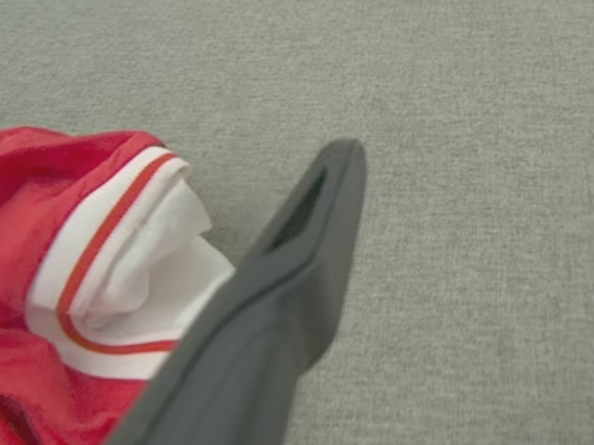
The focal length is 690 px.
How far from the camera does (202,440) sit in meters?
0.072

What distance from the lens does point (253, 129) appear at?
30.3cm

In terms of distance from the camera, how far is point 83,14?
0.408 metres

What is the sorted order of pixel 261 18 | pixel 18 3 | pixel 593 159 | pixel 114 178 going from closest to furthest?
pixel 114 178 → pixel 593 159 → pixel 261 18 → pixel 18 3

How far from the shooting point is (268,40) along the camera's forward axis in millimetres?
345

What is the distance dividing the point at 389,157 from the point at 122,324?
0.107 m

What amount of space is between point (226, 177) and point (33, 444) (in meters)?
0.109

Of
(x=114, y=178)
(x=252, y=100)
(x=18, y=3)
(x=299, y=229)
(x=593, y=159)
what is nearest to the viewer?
(x=299, y=229)

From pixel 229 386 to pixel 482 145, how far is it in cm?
20.5

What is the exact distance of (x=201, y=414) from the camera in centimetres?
7.3

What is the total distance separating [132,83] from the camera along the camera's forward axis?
0.347 metres

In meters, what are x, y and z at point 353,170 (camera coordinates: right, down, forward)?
(0.008, -0.007, 0.100)

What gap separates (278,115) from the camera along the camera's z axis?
0.994 feet

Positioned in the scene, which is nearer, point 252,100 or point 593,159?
point 593,159

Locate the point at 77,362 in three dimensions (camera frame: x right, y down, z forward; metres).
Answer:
(-0.062, 0.040, 0.233)

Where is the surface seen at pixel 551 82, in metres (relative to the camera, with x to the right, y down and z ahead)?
(0.105, -0.058, 0.272)

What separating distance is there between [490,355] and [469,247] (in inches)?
1.57

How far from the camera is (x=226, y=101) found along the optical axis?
12.55 inches

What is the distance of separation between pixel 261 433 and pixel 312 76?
10.03 inches

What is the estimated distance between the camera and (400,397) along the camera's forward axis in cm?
21.2

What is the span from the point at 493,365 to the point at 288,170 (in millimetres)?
116

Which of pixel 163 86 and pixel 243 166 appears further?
pixel 163 86

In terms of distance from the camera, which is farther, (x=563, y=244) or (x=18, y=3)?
(x=18, y=3)
